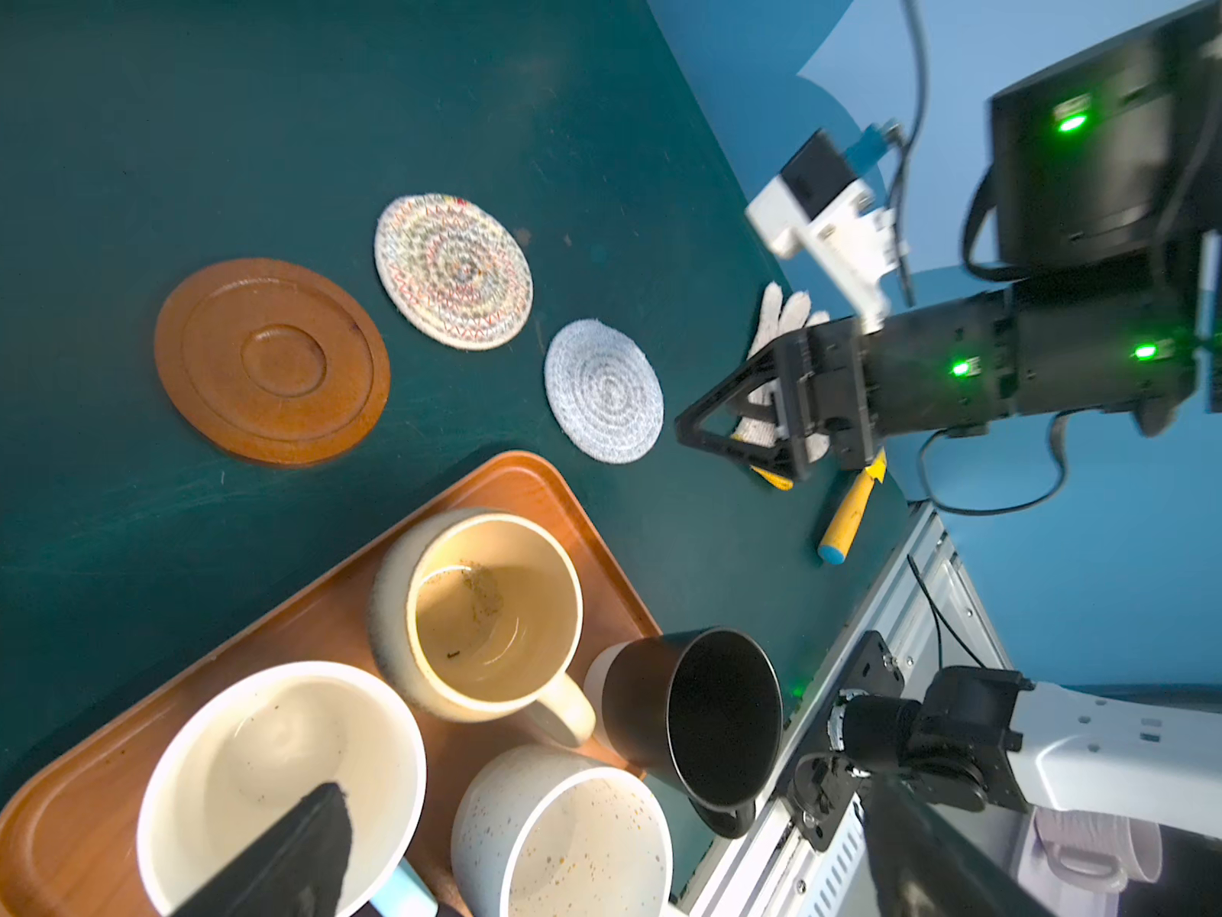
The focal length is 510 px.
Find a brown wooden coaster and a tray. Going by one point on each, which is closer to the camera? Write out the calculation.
Brown wooden coaster: pixel (271, 348), depth ≈ 27.9 cm
Tray: pixel (62, 838), depth ≈ 21.0 cm
Compare the depths: 21.0 < 27.9
Closer to the camera: tray
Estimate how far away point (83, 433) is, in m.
0.24
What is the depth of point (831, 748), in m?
0.45
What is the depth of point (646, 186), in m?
0.47
